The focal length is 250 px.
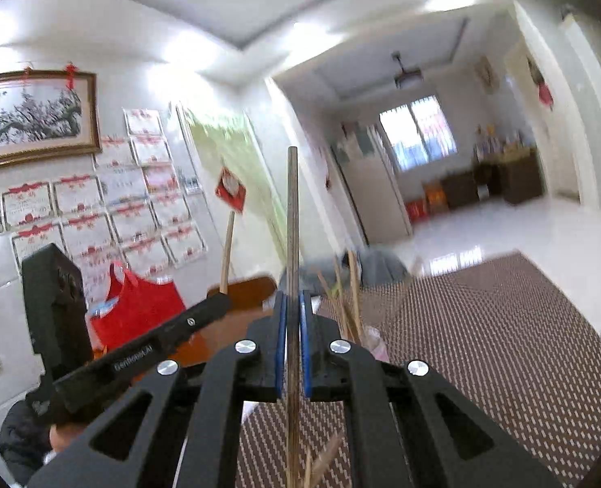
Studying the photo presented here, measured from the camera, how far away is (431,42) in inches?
94.66

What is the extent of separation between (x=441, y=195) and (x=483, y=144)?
134.5 centimetres

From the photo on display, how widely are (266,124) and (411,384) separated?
8.775ft

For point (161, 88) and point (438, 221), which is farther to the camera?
point (438, 221)

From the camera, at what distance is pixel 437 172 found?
4142 millimetres

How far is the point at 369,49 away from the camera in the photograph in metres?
2.549

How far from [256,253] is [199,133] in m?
1.120

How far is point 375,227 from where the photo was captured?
376.5 centimetres

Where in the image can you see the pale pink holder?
(377,344)

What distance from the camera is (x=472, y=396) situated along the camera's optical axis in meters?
0.228

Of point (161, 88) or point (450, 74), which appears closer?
point (161, 88)

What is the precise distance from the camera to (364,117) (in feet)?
14.418

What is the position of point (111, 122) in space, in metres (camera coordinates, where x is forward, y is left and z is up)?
(1.036, 1.106, 0.710)

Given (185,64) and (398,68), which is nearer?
(185,64)

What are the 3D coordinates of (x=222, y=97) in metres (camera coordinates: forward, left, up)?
(2.093, 0.762, 1.442)

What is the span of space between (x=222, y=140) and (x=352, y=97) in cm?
338.0

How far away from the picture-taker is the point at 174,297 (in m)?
1.028

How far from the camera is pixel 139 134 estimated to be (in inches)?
48.09
